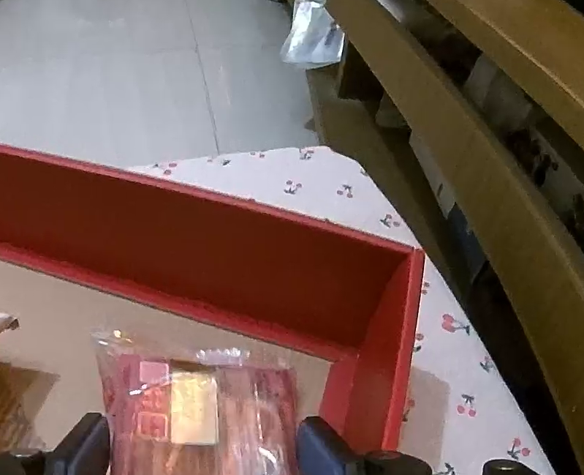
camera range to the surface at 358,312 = 0.231 m
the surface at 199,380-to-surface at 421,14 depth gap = 0.354 m
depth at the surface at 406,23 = 0.479 m
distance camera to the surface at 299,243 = 0.217 m
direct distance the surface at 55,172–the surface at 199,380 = 0.138 m
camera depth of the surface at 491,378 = 0.255 m
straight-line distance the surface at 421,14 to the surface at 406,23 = 0.024 m
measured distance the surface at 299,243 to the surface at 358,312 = 0.041 m
